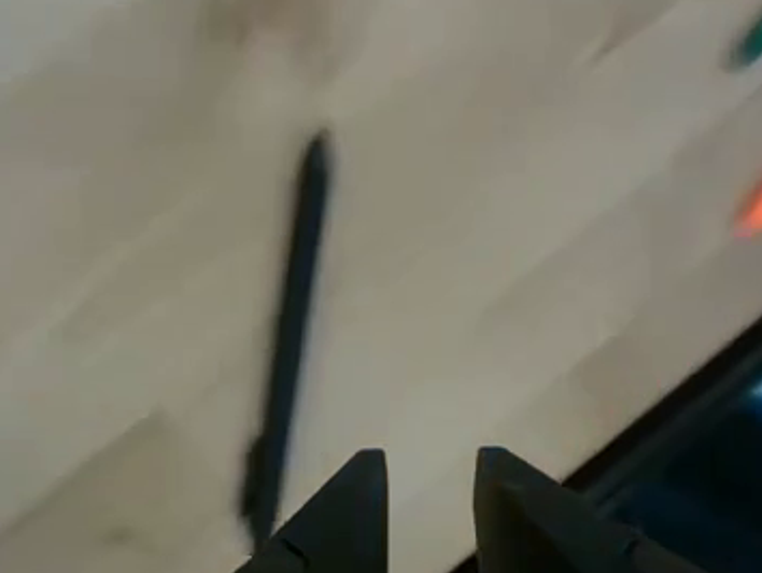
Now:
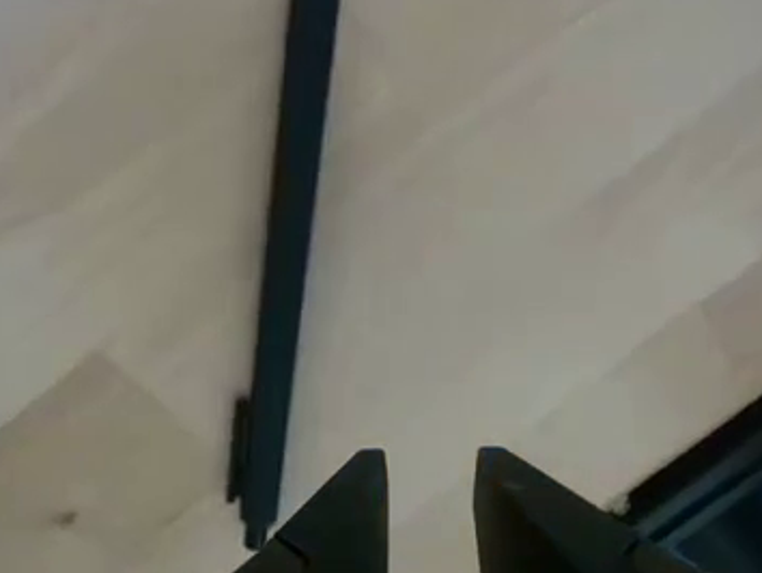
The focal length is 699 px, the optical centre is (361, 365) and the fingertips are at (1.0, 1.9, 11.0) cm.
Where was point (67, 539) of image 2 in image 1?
[124, 552]
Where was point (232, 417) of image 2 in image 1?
[248, 452]
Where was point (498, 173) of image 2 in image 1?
[438, 276]
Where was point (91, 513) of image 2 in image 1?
[141, 532]
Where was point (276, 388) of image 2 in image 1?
[281, 429]
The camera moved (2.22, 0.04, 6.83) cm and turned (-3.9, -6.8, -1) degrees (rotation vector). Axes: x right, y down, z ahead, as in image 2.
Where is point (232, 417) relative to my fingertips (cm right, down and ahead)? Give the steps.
Same point in image 1: (248, 452)
Lens distortion: small
Without the rotation = (248, 452) rotated by (3.9, 6.8, 1) degrees = (331, 402)
Shift in x = 331 - 232 = 99 px
Pixels from centre = 331 - 361 = -30 px
Depth = (focal length · move right - pixels from centre · move ahead) / shift = (699 · 2.22 - (-30) · 6.83) / 99 = (1551.78 - (-204.9)) / 99 = 1756.68 / 99 = 17.7 cm
Right of the camera = (x - centre x) · depth / focal length = (232 - 361) · 17.7 / 699 = -3.3 cm
Down from the camera = (y - centre y) · depth / focal length = (417 - 365) · 17.7 / 699 = 1.3 cm
Offset = (right, down, depth) - fingertips = (-3.3, 1.3, 17.7) - (1.0, 1.9, 11.0) = (-4.3, -0.6, 6.7) cm
Would the fingertips close on that exact spot? no
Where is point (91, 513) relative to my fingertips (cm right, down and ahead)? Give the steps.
Same point in image 1: (141, 532)
Lens distortion: small
Without the rotation = (141, 532) rotated by (3.9, 6.8, 1) degrees = (229, 475)
Shift in x = 229 - 91 = 138 px
Pixels from centre = 229 - 361 = -132 px
Depth = (focal length · move right - pixels from centre · move ahead) / shift = (699 · 2.22 - (-132) · 6.83) / 138 = (1551.78 - (-901.56)) / 138 = 2453.34 / 138 = 17.8 cm
Right of the camera = (x - centre x) · depth / focal length = (91 - 361) · 17.8 / 699 = -6.9 cm
Down from the camera = (y - centre y) · depth / focal length = (513 - 365) · 17.8 / 699 = 3.8 cm
Offset = (right, down, depth) - fingertips = (-6.9, 3.8, 17.8) - (1.0, 1.9, 11.0) = (-7.9, 1.9, 6.8) cm
Would the fingertips close on that exact spot? no
